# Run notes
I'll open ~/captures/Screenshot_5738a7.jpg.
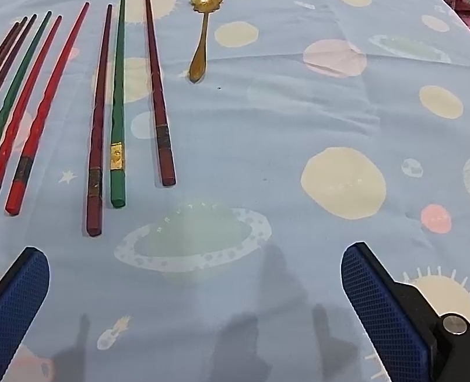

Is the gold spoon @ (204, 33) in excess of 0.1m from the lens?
Yep
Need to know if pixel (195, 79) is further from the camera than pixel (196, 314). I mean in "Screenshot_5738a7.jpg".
Yep
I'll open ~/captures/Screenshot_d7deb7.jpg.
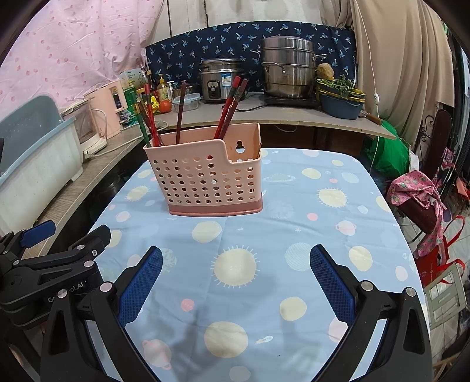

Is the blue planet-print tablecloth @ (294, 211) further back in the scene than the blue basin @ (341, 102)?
Nope
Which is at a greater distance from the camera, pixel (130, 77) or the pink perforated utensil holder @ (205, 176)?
Pixel (130, 77)
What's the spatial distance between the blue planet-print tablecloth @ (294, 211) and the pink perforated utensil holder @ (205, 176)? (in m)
Approx. 0.169m
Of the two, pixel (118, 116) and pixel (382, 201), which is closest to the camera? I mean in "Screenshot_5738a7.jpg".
Pixel (382, 201)
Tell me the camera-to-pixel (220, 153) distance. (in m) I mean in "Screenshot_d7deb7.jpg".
Approx. 0.256m
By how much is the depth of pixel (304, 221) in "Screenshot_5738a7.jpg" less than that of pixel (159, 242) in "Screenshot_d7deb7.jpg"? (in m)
0.116m
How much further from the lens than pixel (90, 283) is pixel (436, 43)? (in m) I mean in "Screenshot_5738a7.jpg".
Approx. 0.106m
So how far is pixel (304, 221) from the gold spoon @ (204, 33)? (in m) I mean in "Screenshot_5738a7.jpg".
Approx. 0.177m
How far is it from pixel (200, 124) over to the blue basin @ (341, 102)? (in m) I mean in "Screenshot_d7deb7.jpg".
Approx. 0.611m
